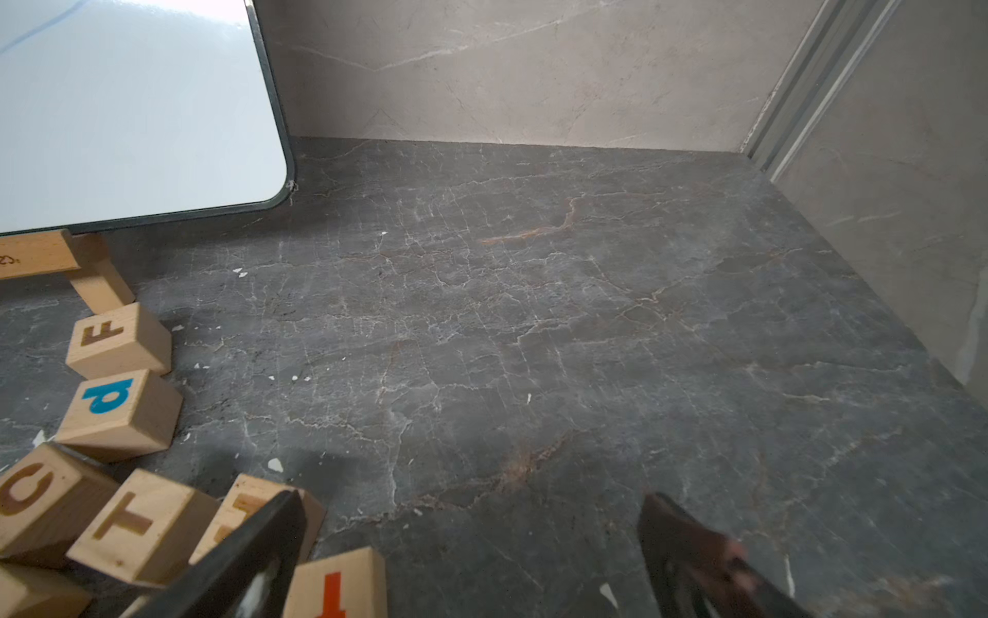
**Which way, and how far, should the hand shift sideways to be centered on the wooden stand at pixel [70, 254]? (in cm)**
21.9 cm left.

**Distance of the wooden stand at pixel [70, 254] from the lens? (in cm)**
18.5 cm.

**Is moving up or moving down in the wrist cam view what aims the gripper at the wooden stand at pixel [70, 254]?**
Up.

